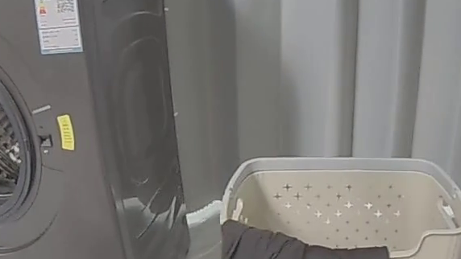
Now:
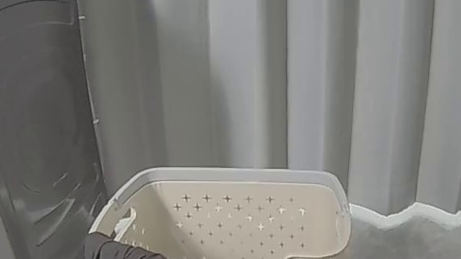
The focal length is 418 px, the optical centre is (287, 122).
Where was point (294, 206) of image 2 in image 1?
[394, 193]
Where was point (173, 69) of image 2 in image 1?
[249, 64]
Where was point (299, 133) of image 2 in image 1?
[366, 128]
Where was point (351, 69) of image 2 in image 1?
[418, 66]
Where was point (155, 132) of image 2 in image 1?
[226, 128]
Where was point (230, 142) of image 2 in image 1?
[298, 138]
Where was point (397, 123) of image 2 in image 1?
[459, 117]
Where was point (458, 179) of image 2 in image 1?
out of view
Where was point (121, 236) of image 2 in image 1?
[235, 226]
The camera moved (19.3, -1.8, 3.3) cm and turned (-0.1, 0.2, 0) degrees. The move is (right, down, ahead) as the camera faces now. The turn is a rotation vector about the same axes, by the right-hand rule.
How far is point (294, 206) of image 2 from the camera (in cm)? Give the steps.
Same point in image 1: (394, 193)
Lens distortion: small
Corrected for the turn = (394, 193) rotated by (0.1, -0.2, 0) degrees = (392, 192)
Disparity in x = 392 - 294 = 98 px
Pixels from centre = 392 - 287 = 105 px
Depth = (focal length · move right - pixels from centre · move ahead) / disparity = (418 · 19.3 - 105 · 3.3) / 98 = (8067.4 - 346.5) / 98 = 7720.9 / 98 = 78.8 cm
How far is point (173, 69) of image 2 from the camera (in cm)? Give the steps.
Same point in image 1: (249, 64)
Lens distortion: small
Corrected for the turn = (249, 64) rotated by (0.1, -0.2, 0) degrees = (248, 63)
Disparity in x = 248 - 173 = 75 px
Pixels from centre = 248 - 287 = -39 px
Depth = (focal length · move right - pixels from centre · move ahead) / disparity = (418 · 19.3 - (-39) · 3.3) / 75 = (8067.4 - (-128.7)) / 75 = 8196.1 / 75 = 109.3 cm
